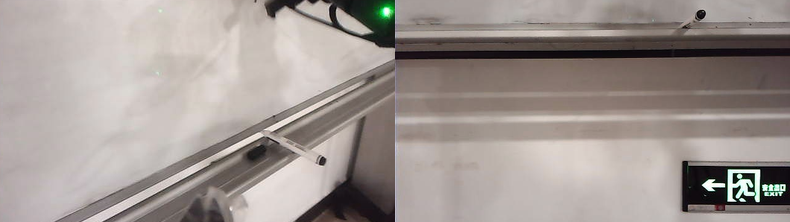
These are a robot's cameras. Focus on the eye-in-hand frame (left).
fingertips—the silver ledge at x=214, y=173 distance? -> The gap between the jaw tips and the silver ledge at x=214, y=173 is about 45.0 centimetres.
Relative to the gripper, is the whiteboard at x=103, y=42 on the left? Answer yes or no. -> Yes.
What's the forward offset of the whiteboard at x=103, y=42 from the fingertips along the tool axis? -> The fingertips would draw level with the whiteboard at x=103, y=42 after a forward move of 25.3 centimetres.
